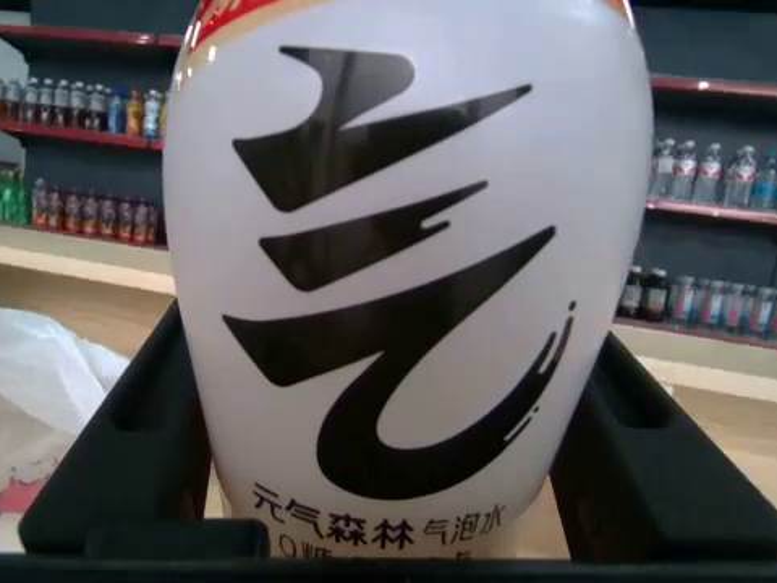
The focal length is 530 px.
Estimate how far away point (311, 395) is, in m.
0.069
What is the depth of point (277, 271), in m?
0.064
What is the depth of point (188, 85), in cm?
6.5
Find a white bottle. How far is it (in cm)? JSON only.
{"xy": [402, 259], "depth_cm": 6.1}
